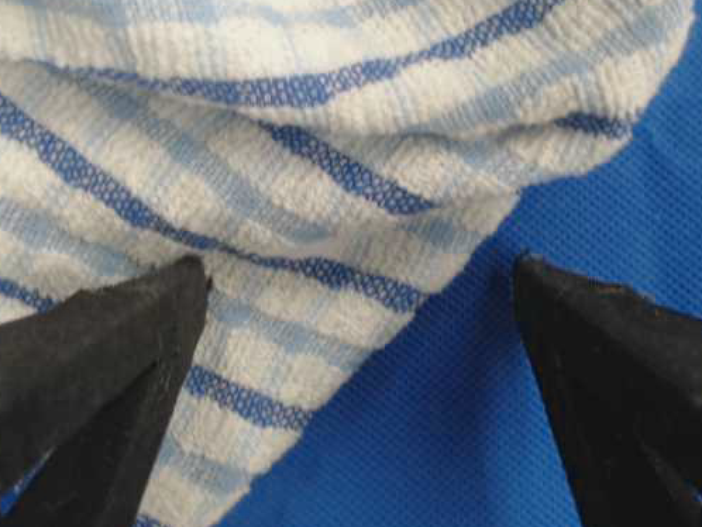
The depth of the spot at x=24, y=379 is 10.0 centimeters.
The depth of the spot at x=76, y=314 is 12.6 centimeters.
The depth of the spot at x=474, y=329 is 17.3 centimeters.
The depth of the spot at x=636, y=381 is 10.7 centimeters.
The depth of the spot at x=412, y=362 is 17.3 centimeters.
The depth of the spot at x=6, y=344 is 11.2 centimeters.
